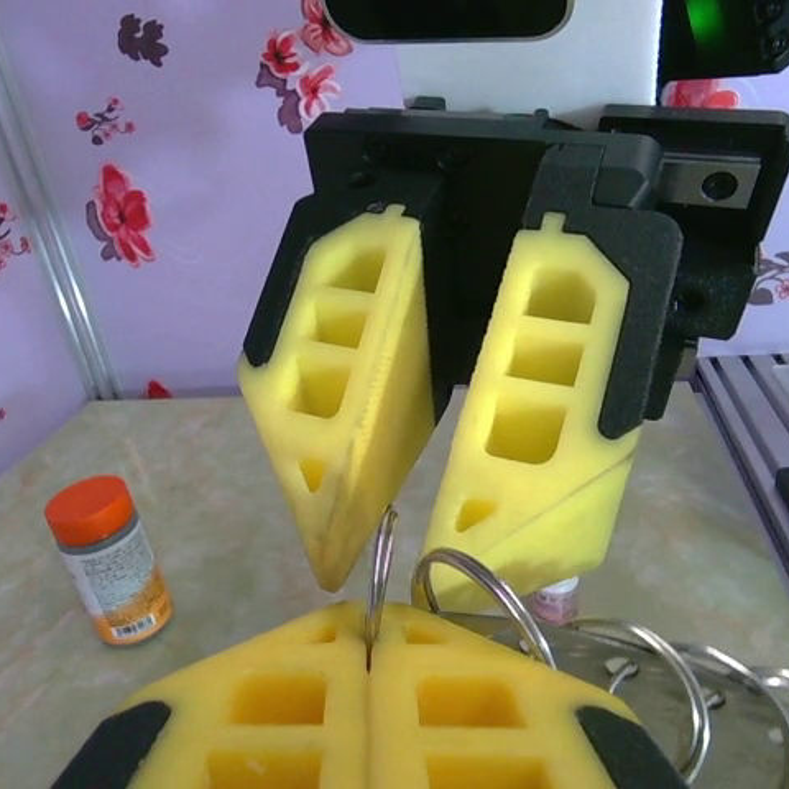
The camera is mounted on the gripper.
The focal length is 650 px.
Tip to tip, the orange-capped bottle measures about 115 mm.
